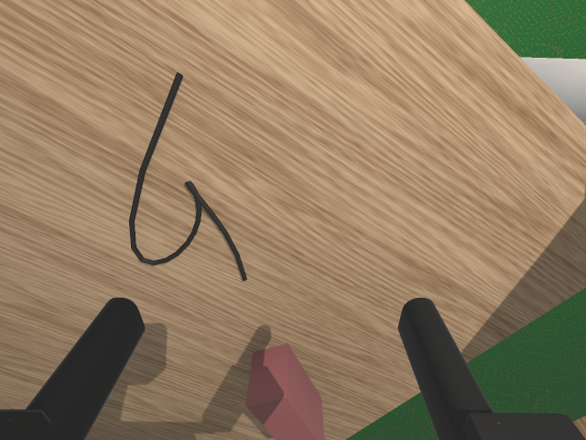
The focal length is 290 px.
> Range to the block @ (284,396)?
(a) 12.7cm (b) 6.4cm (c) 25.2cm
c
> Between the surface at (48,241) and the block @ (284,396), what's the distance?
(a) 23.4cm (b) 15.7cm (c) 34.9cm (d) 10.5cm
a
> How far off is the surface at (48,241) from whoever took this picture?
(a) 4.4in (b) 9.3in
b
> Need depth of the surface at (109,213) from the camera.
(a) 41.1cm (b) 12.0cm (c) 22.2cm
c
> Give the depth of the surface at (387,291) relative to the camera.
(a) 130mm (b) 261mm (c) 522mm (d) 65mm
b
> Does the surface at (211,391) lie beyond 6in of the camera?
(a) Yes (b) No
a
